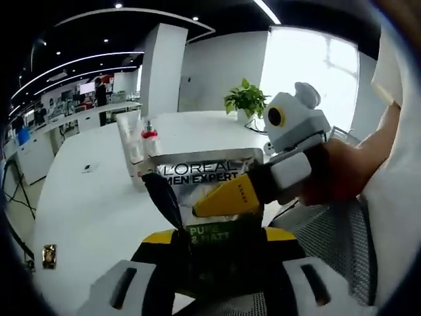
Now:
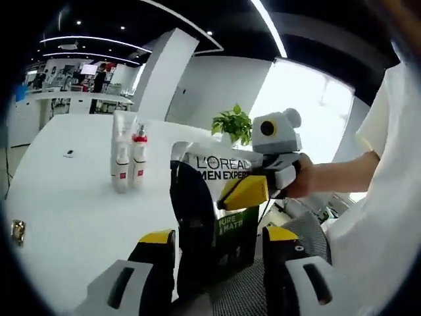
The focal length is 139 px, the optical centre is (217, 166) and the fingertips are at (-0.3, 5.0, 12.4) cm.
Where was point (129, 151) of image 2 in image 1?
[142, 149]
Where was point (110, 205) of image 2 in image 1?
[133, 206]
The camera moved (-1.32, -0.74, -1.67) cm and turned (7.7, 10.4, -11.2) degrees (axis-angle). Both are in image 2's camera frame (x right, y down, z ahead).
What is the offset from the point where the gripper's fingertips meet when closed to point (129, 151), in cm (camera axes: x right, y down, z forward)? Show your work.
Same point in image 1: (142, 149)
Lens distortion: too large to triangulate
Depth by eye: about 27.1 cm
Right of the camera: about -19.9 cm
Down from the camera: about -3.5 cm
From the fingertips = (right, down, depth) - fingertips = (-19.9, -3.5, 27.1) - (-0.3, 5.0, 12.4) = (-19.6, -8.5, 14.7) cm
Between the fingers? no
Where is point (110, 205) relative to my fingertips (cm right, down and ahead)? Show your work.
Same point in image 1: (133, 206)
Lens distortion: too large to triangulate
Depth by eye: about 22.7 cm
Right of the camera: about -23.2 cm
Down from the camera: about 8.2 cm
From the fingertips = (right, down, depth) - fingertips = (-23.2, 8.2, 22.7) - (-0.3, 5.0, 12.4) = (-22.9, 3.2, 10.3) cm
Between the fingers? no
